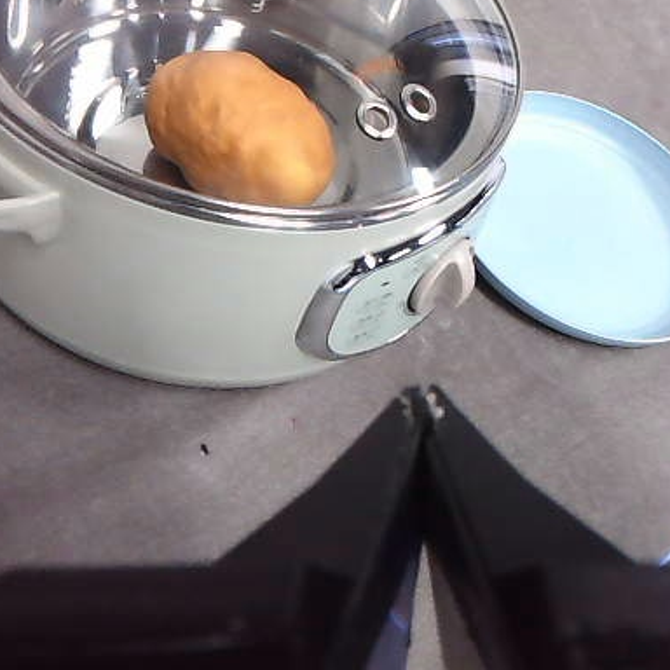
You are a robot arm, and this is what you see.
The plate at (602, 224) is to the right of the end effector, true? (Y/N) Y
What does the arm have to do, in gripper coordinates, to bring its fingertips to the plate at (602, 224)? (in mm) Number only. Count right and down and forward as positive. (118, 91, 374)
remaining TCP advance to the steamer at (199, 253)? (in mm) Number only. 135
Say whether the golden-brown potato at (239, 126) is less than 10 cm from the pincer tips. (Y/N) N
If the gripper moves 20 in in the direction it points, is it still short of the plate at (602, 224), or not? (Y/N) N
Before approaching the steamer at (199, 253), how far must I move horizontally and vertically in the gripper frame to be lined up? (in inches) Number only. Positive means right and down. (-2.9, 0.9)
